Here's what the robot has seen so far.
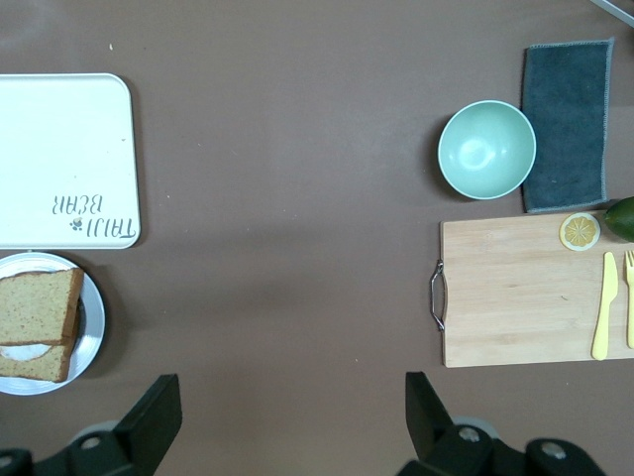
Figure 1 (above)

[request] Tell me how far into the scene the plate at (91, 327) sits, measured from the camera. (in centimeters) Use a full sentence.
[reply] In camera coordinates, the plate at (91, 327) has a depth of 61.3 cm.
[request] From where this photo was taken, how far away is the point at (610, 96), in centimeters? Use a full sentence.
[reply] The distance between the lens and the point at (610, 96) is 55.5 cm.
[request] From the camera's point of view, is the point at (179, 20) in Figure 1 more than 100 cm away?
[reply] no
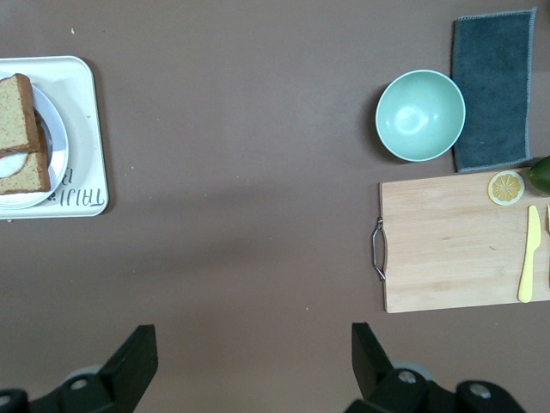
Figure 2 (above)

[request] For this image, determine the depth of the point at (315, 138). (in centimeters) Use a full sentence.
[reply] Along the camera's viewing axis, the point at (315, 138) is 55.5 cm out.
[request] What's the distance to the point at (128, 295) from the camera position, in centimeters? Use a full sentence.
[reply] The depth of the point at (128, 295) is 61.3 cm.
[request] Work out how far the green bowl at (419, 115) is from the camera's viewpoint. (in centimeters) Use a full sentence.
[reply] The green bowl at (419, 115) has a depth from the camera of 53.1 cm.
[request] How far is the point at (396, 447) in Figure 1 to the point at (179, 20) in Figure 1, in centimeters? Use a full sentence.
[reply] distance from the point at (396, 447) in Figure 1 to the point at (179, 20) in Figure 1 is roughly 76.2 cm
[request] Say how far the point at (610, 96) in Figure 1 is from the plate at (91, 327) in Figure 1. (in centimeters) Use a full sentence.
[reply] The point at (610, 96) in Figure 1 and the plate at (91, 327) in Figure 1 sit about 86.8 cm from each other.
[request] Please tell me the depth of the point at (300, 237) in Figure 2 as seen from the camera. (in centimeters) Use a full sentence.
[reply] The camera is separated from the point at (300, 237) in Figure 2 by 58.4 cm.
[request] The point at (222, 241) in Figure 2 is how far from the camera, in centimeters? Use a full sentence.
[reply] The depth of the point at (222, 241) in Figure 2 is 59.0 cm.
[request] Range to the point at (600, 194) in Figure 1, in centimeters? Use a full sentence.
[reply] Relative to the camera, the point at (600, 194) in Figure 1 sits at a depth of 57.3 cm.
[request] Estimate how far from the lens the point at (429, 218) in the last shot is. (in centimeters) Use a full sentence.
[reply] The camera sees the point at (429, 218) in the last shot at a depth of 56.1 cm.
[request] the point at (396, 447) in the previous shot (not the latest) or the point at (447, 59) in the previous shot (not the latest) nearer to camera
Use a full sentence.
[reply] Comparing how far the point at (396, 447) in the previous shot (not the latest) and the point at (447, 59) in the previous shot (not the latest) are from the camera, the nearer is the point at (447, 59) in the previous shot (not the latest).
